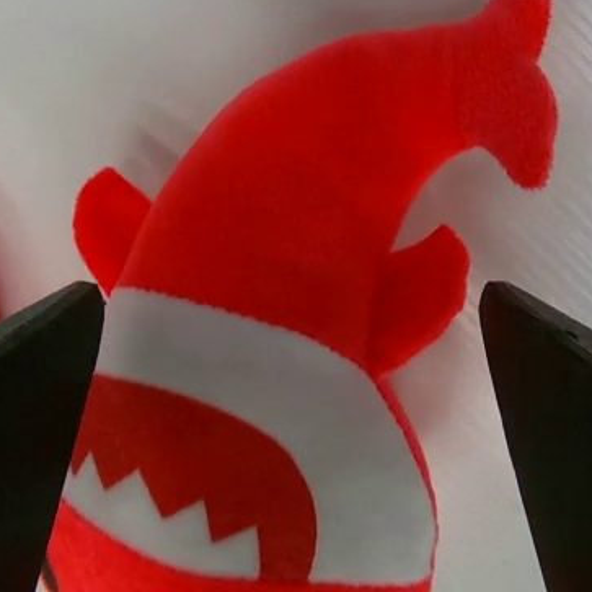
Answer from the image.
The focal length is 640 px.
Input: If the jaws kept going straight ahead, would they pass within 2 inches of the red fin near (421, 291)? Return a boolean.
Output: True
